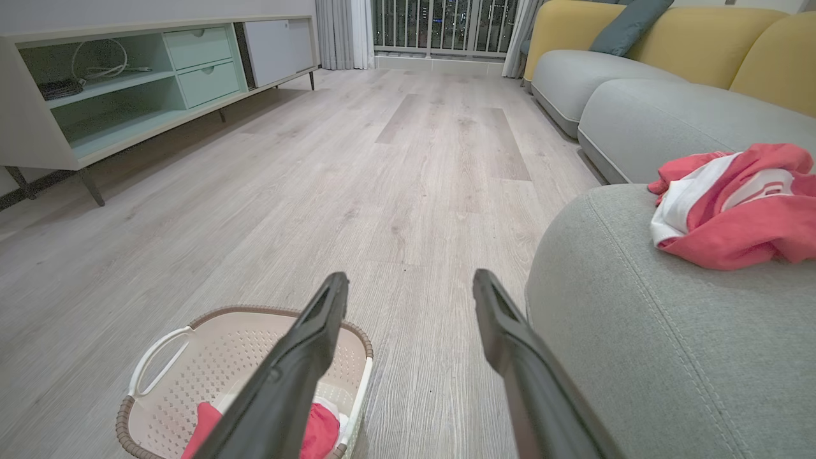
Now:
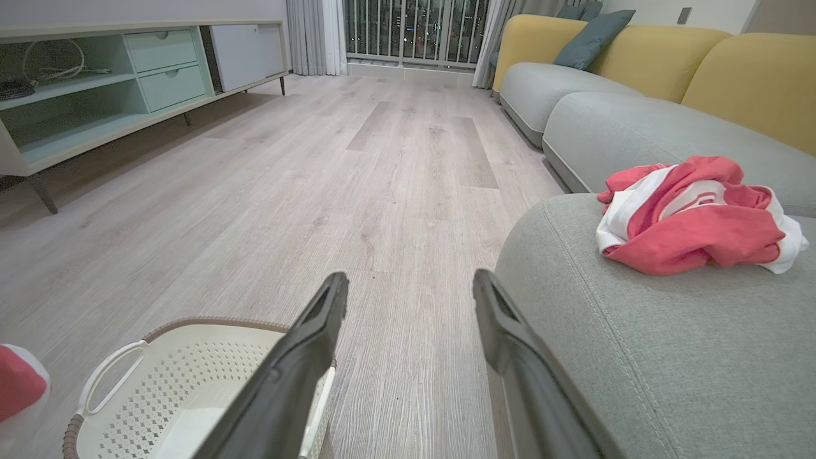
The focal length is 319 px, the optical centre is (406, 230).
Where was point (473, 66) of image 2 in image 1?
[503, 55]
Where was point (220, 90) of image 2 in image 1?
[253, 86]
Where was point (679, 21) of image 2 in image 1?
[728, 3]
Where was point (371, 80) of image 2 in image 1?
[398, 73]
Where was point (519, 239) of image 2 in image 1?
[561, 231]
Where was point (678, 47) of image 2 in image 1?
[727, 29]
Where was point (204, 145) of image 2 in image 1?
[238, 140]
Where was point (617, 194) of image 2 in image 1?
[673, 183]
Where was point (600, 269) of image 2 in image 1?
[655, 263]
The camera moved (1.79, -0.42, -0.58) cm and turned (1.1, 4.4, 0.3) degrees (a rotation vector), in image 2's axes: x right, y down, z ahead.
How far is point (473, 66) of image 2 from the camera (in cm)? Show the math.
Match in image 1: (503, 55)
Lens distortion: small
With the camera's turn undone = (503, 55) rotated by (-1.1, -4.4, -0.3) degrees = (475, 66)
Disparity in x = 475 - 473 = 2 px, too small to triangulate
Depth by eye ~ 386.6 cm
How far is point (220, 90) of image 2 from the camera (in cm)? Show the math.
Match in image 1: (253, 86)
Lens distortion: small
With the camera's turn undone = (253, 86) rotated by (-1.1, -4.4, -0.3) degrees = (222, 88)
Disparity in x = 222 - 220 = 2 px, too small to triangulate
Depth by eye ~ 176.5 cm
